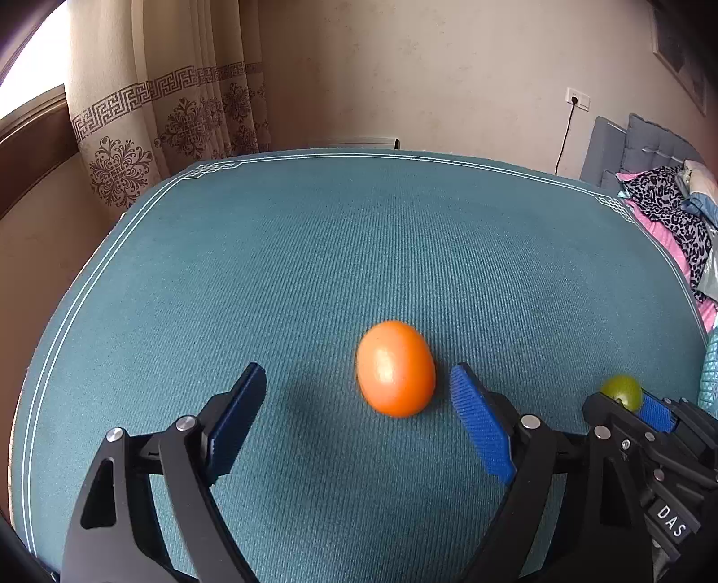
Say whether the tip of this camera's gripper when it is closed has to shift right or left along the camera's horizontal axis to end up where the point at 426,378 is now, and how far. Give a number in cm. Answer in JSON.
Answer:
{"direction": "right", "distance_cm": 3.0}

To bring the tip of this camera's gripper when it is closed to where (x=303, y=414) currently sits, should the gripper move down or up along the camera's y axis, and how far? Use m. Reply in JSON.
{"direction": "down", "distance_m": 0.023}

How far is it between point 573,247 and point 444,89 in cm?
113.0

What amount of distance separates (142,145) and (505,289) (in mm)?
549

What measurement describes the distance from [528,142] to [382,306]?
146.2cm

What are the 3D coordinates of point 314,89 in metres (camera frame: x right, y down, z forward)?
(-0.180, -0.891, 0.953)

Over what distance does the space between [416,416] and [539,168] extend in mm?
1587

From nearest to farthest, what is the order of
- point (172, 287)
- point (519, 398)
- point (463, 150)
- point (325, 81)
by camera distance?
point (519, 398) → point (172, 287) → point (325, 81) → point (463, 150)

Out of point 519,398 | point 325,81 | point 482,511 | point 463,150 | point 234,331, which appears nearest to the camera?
point 482,511

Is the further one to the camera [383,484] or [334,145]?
[334,145]

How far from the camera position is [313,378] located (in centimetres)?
13.5

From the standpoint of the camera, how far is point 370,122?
3.519 ft

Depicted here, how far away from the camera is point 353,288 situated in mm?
175

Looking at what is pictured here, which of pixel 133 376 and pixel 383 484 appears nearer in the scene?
pixel 383 484

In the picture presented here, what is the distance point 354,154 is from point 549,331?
0.304 m

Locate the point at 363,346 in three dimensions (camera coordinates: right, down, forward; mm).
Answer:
(3, 23, 120)

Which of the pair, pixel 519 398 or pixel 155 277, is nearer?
pixel 519 398

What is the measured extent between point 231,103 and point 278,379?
90.5 cm

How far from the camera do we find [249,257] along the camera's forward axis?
0.192 meters

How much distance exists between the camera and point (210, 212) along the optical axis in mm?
234

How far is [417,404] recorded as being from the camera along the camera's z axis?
108 millimetres

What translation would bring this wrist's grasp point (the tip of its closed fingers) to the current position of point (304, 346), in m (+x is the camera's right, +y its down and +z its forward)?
(-0.028, -0.006, 0.016)

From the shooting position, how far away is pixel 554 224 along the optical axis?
9.35 inches

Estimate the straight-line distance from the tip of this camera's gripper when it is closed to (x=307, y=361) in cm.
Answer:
2.8

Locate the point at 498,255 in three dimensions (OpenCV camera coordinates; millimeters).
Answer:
(113, -31, 199)

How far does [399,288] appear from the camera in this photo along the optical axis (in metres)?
0.176

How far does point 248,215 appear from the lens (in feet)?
0.752
